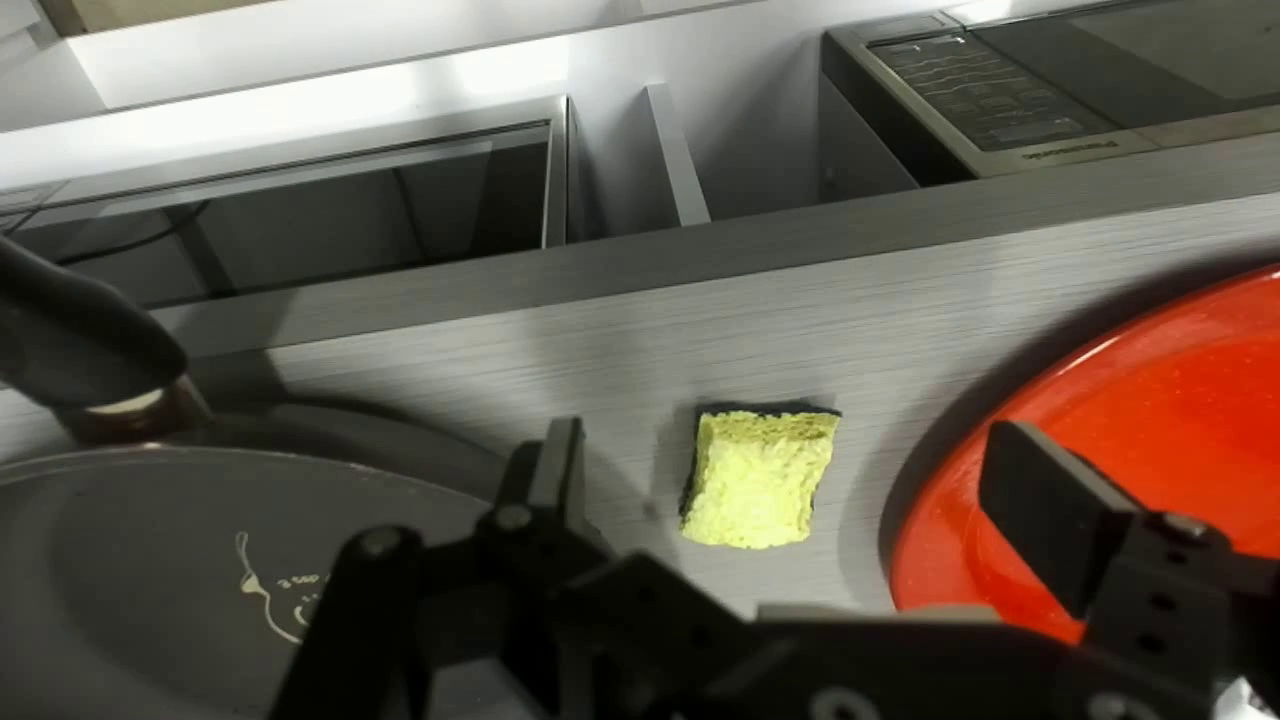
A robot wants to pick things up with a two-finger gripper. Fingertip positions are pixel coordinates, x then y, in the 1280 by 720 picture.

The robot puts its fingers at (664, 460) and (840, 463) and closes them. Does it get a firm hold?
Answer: Yes

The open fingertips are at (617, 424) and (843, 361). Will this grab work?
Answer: No

